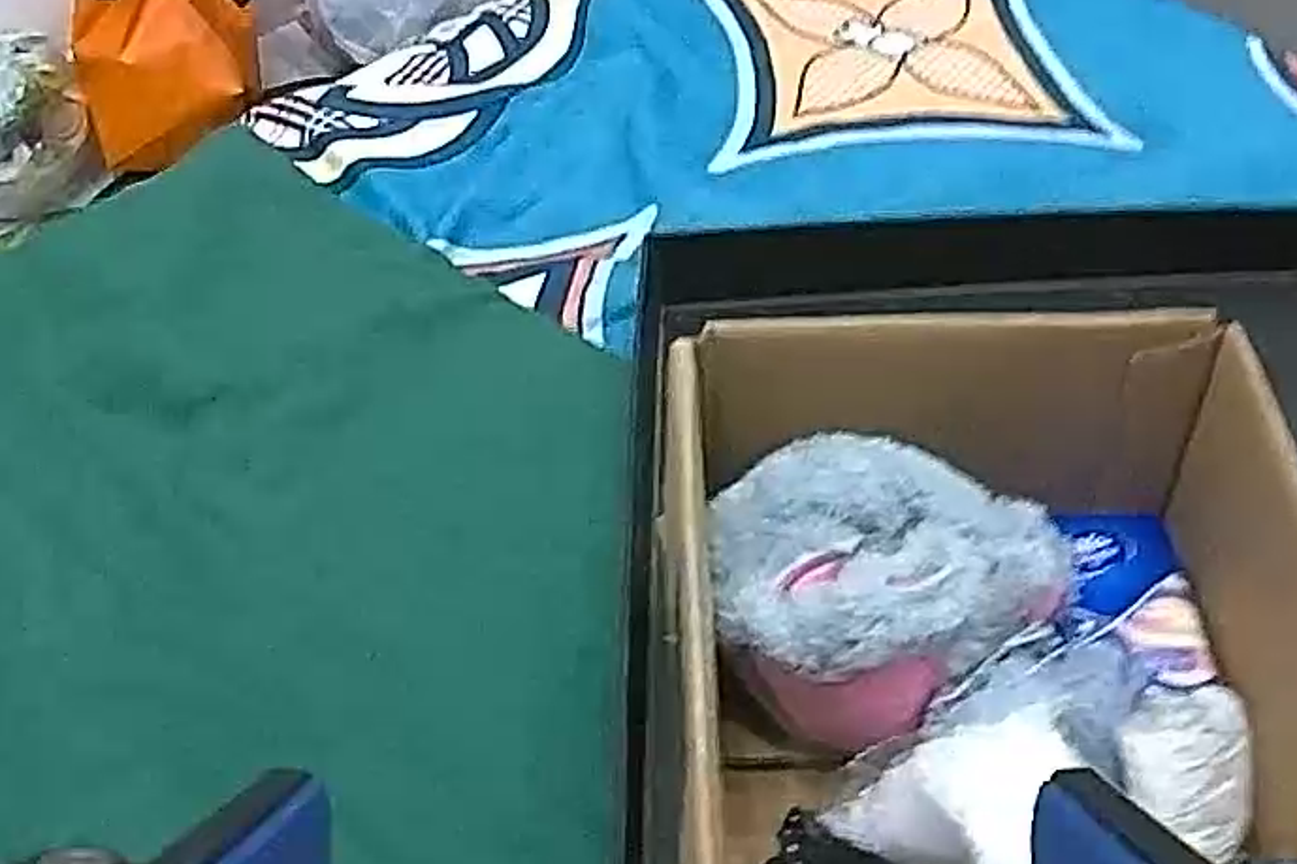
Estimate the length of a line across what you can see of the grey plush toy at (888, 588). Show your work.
Physical span ≈ 7.8 cm
Edges: (777, 451), (960, 677)
Span in pixels = √((960 - 777)² + (677 - 451)²) = 291 px
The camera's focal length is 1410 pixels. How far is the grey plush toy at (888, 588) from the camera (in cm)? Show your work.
Depth = focal length · physical span / span in pixels = 1410 · 7.8 / 291 = 37.8 cm
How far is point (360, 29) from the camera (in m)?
1.468
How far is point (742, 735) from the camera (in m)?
0.392
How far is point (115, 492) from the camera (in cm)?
49.8
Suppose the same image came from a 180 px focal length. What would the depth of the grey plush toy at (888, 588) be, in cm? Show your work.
Depth = focal length · physical span / span in pixels = 180 · 7.8 / 291 = 4.8 cm
